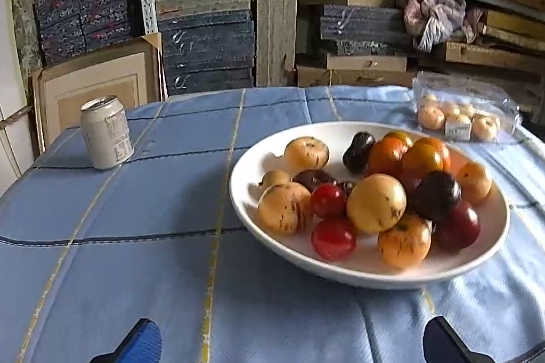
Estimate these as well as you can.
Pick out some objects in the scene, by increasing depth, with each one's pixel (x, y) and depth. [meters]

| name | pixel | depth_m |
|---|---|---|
| yellow round fruit | [376, 203] | 0.217 |
| yellow round fruit | [406, 244] | 0.222 |
| white plate | [365, 267] | 0.236 |
| yellow round fruit | [284, 208] | 0.248 |
| white can | [104, 125] | 0.350 |
| clear plastic fruit container | [452, 108] | 0.461 |
| blue patterned box | [72, 27] | 1.022 |
| blue patterned box | [60, 51] | 1.075 |
| wooden picture frame | [131, 71] | 1.075 |
| blue patterned box | [114, 33] | 1.084 |

